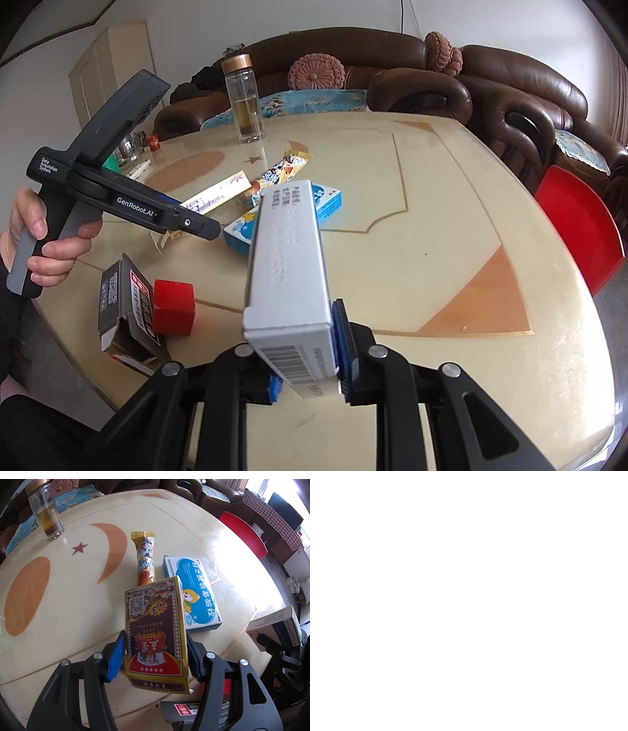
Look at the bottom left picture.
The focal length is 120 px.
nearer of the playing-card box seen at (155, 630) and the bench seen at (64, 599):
playing-card box
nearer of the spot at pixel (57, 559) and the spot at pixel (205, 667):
spot at pixel (205, 667)
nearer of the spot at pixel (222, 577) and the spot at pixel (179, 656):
spot at pixel (179, 656)
